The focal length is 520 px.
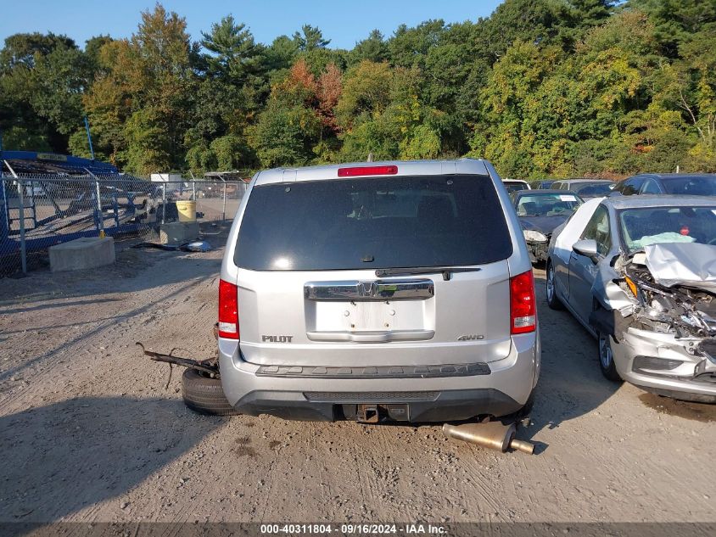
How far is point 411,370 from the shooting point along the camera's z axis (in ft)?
10.5

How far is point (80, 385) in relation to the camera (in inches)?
195

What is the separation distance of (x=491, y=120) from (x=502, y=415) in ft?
159

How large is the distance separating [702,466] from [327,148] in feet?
180

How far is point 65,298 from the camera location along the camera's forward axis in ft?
27.6

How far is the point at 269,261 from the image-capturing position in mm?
3296

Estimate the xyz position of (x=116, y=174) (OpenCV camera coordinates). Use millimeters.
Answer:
(-7946, -3100, 17197)

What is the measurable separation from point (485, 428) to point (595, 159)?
4085 cm

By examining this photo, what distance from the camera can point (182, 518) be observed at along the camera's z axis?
2980mm

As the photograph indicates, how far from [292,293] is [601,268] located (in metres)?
3.37

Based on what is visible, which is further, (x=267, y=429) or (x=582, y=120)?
(x=582, y=120)

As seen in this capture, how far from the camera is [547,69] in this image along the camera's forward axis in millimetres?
45764

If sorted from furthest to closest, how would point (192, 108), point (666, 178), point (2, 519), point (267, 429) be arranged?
point (192, 108) → point (666, 178) → point (267, 429) → point (2, 519)

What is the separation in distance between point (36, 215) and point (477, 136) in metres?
42.6

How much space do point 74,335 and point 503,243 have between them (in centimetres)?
565

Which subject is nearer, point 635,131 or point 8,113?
point 635,131

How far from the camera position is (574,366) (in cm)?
526

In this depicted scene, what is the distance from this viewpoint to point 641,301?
424cm

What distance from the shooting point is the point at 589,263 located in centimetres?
569

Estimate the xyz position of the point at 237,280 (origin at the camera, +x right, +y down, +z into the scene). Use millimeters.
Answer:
(-769, 76, 3324)

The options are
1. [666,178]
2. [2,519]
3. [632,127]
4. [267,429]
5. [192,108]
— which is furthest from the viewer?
[192,108]

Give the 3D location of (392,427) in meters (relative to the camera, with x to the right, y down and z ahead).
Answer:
(0.27, 1.23, 4.05)

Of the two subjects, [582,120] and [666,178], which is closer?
[666,178]
